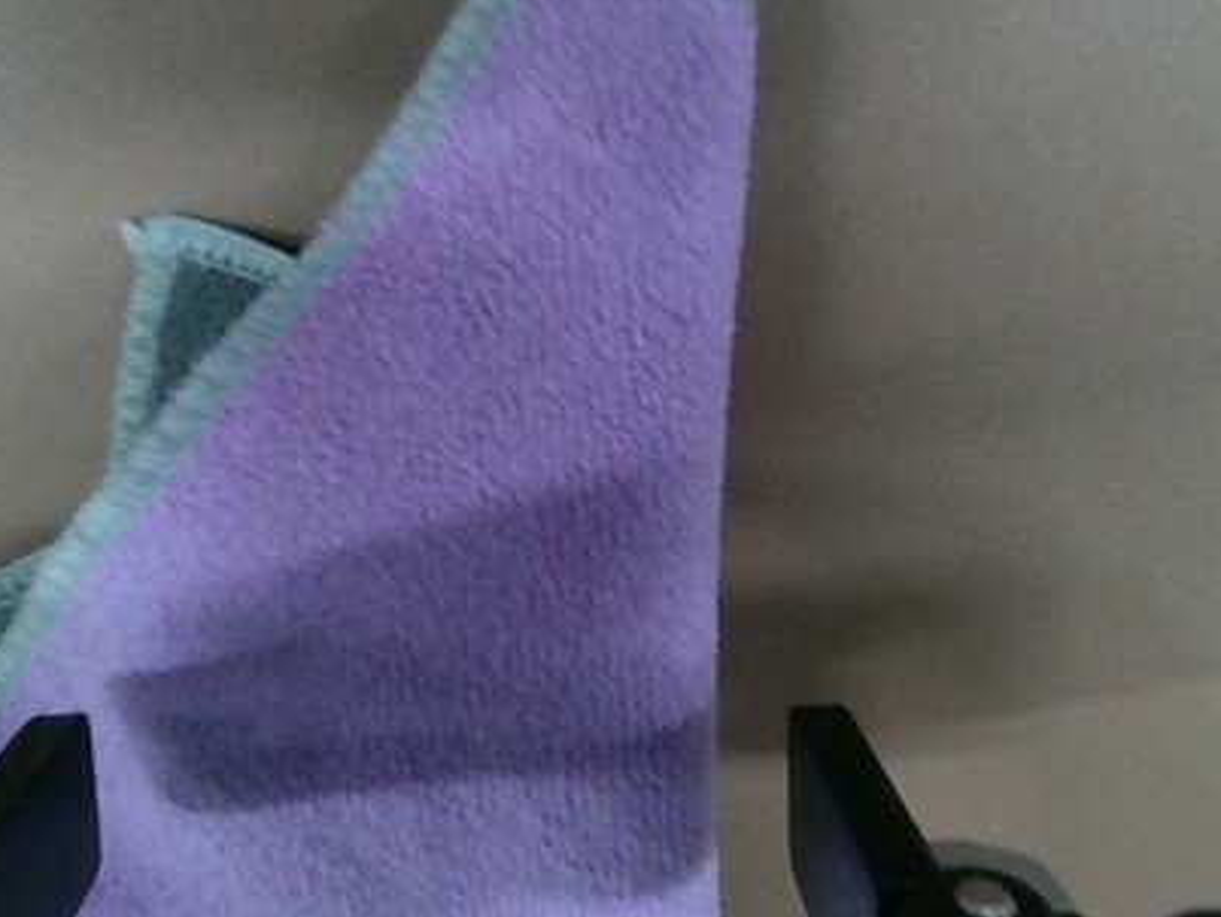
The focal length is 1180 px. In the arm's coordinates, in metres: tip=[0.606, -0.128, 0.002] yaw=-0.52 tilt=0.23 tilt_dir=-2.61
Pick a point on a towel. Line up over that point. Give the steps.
Towel: pixel (378, 605)
Where the gripper would land: (446, 720)
Offset right in the picture ≈ -0.006 m
Offset up in the picture ≈ 0.027 m
Picture right, in the arm's axes = (cos(yaw), sin(yaw)) = (cos(-0.52), sin(-0.52)) = (0.868, -0.497)
Picture up, in the arm's axes = (-sin(yaw), cos(yaw)) = (0.497, 0.868)
Move = offset right × picture right + offset up × picture up = -0.006 × (0.868, -0.497) + 0.027 × (0.497, 0.868) = (0.008, 0.026) m
Goal = tip + move = (0.606, -0.128) + (0.008, 0.026) = (0.614, -0.102) m
Distance to move = √(0.008² + 0.026²) = 0.027 m
Lined up to begin with (within 0.02 m)? 0.027 ≥ 0.02, so no
